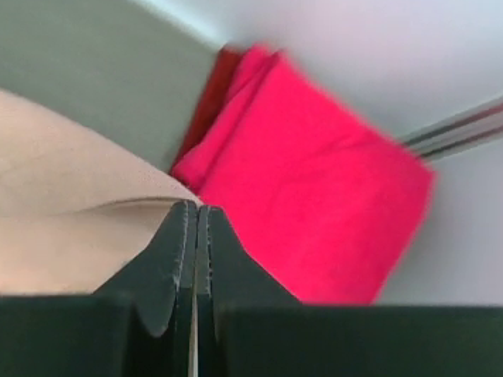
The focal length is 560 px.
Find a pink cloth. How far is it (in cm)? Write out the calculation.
Location: (324, 198)
Endpoints: (217, 120), (398, 259)
Apparent span = √((398 − 217)² + (259 − 120)²) = 228 px
Actual span ≈ 22.4 cm
Distance = focal length × actual span / apparent span = 560 × 22.4 / 228 = 55.0 cm
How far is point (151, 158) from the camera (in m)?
0.544
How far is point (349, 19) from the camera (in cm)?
54.2
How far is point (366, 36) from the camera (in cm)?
55.5
